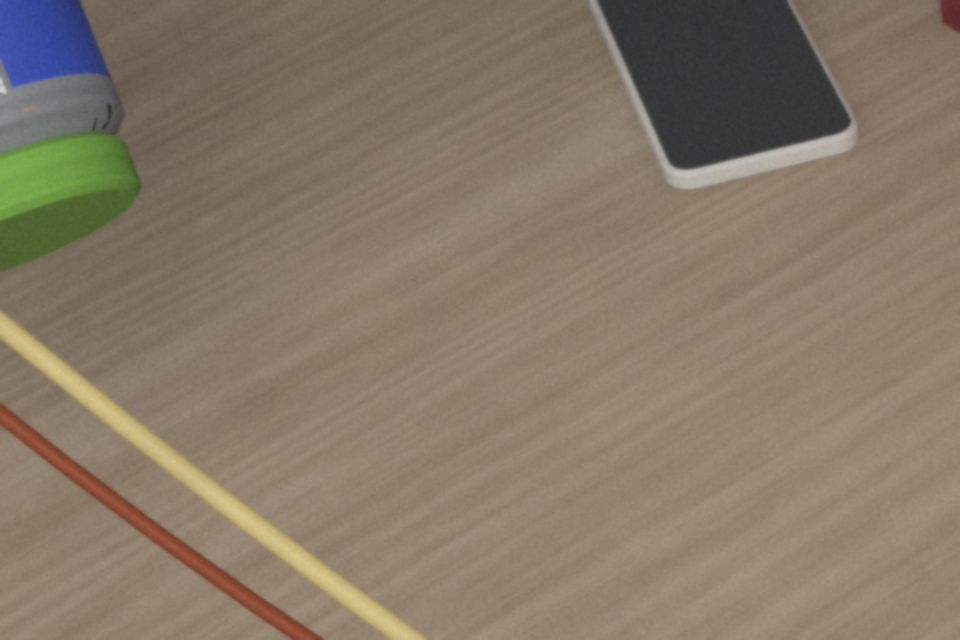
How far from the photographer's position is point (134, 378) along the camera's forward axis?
3.636 ft

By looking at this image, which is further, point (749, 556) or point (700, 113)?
point (700, 113)

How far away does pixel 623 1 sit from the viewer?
4.049 ft

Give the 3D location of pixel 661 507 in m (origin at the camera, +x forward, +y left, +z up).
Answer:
(1.012, -0.055, -0.057)

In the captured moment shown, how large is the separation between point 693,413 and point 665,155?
13.4 cm

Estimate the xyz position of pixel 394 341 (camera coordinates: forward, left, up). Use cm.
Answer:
(110.2, 2.8, -0.7)

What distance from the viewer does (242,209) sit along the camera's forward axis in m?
1.179

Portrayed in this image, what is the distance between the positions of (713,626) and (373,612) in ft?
1.134

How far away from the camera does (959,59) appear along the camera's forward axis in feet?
3.878

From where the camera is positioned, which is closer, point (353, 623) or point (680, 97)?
point (353, 623)

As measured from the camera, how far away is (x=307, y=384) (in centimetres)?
109.0

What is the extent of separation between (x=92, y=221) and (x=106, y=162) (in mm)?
32

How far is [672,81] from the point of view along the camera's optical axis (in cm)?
118.5

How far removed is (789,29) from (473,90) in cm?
11.6

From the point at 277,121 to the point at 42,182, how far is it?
1.458 feet

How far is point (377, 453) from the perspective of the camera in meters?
1.055

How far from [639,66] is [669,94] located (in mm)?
23

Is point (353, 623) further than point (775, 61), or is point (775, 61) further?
point (775, 61)

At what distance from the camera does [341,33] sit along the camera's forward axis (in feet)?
4.148

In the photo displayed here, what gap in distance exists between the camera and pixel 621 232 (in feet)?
3.709

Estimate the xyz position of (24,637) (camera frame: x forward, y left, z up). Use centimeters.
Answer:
(101.1, 13.7, -9.6)
